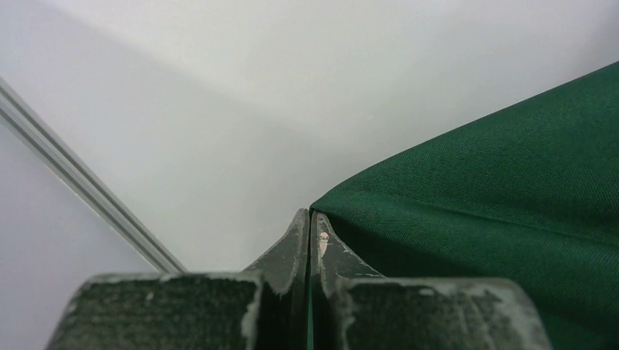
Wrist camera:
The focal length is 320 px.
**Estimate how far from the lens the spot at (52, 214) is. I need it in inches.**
about 19.2 in

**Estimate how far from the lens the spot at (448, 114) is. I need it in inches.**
about 21.0 in

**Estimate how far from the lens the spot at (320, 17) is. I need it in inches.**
about 17.3 in

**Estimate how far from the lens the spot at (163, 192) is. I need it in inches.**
about 23.2 in

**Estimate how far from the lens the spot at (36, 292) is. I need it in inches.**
about 17.0 in

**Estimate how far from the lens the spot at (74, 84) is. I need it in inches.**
about 18.5 in

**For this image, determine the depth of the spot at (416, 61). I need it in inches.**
about 18.9 in

